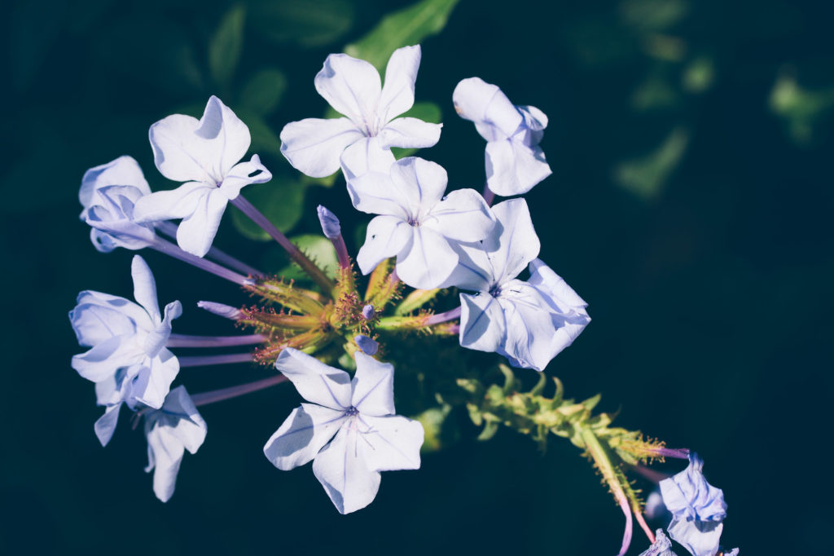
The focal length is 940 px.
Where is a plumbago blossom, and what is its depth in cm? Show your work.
Pixel: (344, 428)
Opposite edges: (288, 348), (379, 488)
Size in the image = √((379 − 288)² + (488 − 348)²) = 167 px
Physical size ≈ 2.6 cm
Distance from the camera = focal length × physical size ÷ size in the image = 940 × 2.6 ÷ 167 = 14.6 cm
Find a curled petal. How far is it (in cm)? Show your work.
Pixel: (346, 473)
Opposite edges: (336, 434), (355, 510)
Size in the image = √((355 − 336)² + (510 − 434)²) = 78 px
Physical size ≈ 1.2 cm
Distance from the camera = focal length × physical size ÷ size in the image = 940 × 1.2 ÷ 78 = 14.5 cm
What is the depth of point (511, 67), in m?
0.22
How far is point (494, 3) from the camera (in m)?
0.22
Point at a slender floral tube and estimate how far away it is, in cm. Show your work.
Pixel: (284, 243)
Opposite edges: (235, 197), (332, 289)
Size in the image = √((332 − 235)² + (289 − 197)²) = 134 px
Physical size ≈ 2.3 cm
Distance from the camera = focal length × physical size ÷ size in the image = 940 × 2.3 ÷ 134 = 16.1 cm
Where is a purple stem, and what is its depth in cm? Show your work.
Pixel: (199, 262)
Opposite edges: (151, 243), (251, 284)
Size in the image = √((251 − 151)² + (284 − 243)²) = 108 px
Physical size ≈ 1.8 cm
Distance from the camera = focal length × physical size ÷ size in the image = 940 × 1.8 ÷ 108 = 15.7 cm
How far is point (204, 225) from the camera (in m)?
0.15
